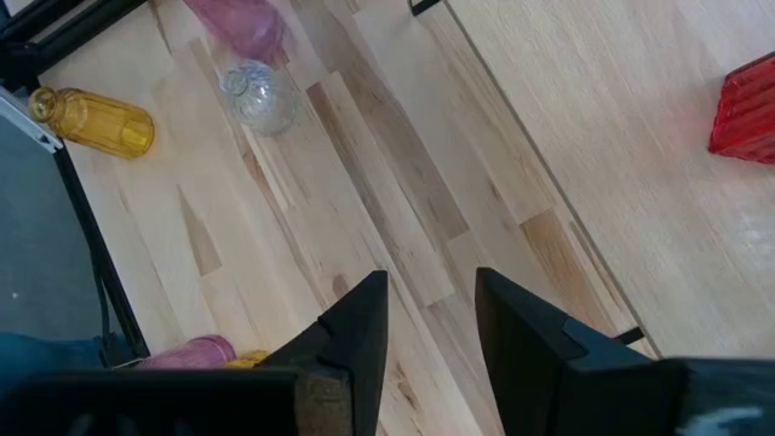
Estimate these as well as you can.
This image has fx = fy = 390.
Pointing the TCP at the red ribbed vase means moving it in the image up.
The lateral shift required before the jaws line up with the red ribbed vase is 19 centimeters right.
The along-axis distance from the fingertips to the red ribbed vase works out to 13 centimeters.
